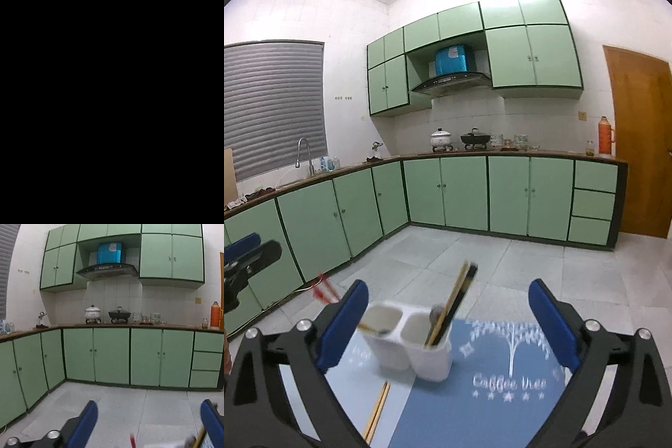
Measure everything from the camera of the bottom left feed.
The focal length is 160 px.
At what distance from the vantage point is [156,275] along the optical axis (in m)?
1.76

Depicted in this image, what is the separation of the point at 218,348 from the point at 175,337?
53.8 cm

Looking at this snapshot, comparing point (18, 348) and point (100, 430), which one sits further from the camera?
point (18, 348)

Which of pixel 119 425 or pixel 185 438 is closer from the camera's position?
pixel 185 438

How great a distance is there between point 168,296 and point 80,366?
5.124 ft

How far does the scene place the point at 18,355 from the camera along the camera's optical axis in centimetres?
133.1

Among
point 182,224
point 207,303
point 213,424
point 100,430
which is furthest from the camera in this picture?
point 207,303

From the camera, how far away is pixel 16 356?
1310 millimetres

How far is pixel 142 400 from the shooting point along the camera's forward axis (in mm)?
1617

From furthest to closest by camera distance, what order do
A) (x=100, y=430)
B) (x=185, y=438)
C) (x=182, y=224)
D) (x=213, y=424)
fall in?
(x=182, y=224) → (x=100, y=430) → (x=185, y=438) → (x=213, y=424)

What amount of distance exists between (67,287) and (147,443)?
2255 millimetres

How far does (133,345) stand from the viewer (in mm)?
1844

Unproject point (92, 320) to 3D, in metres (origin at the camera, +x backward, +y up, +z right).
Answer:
(-2.204, 0.214, -0.274)

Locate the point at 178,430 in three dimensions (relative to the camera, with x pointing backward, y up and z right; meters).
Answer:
(-1.047, -0.769, 0.512)

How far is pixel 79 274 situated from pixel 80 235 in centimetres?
63.0

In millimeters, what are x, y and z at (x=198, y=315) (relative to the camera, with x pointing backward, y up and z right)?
(-2053, 328, 1226)

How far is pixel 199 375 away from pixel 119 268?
1653 millimetres

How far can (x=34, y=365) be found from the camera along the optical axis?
1.57 meters

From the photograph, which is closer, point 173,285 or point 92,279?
point 173,285

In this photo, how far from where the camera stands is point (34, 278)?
2152mm

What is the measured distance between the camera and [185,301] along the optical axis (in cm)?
209.3

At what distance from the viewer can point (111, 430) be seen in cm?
113.8

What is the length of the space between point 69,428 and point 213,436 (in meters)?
0.10
